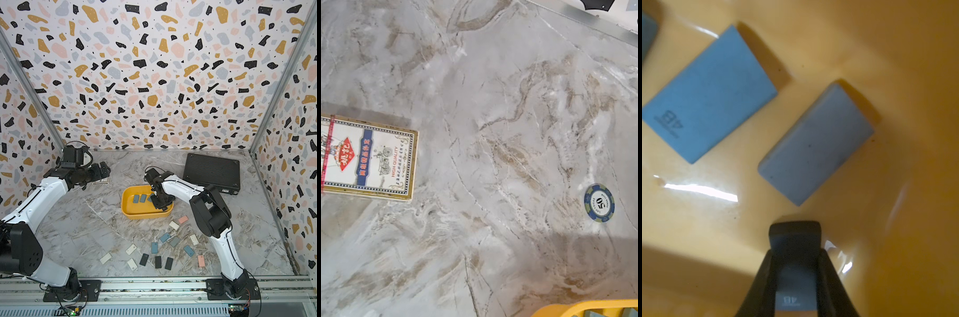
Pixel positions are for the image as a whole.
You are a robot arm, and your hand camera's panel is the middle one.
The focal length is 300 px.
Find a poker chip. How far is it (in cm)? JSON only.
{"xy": [598, 202], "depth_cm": 33.6}
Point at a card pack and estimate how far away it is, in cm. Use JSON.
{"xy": [358, 155], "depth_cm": 24.5}
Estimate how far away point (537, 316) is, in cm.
26.7
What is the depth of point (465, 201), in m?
0.287
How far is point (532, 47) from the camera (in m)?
0.349
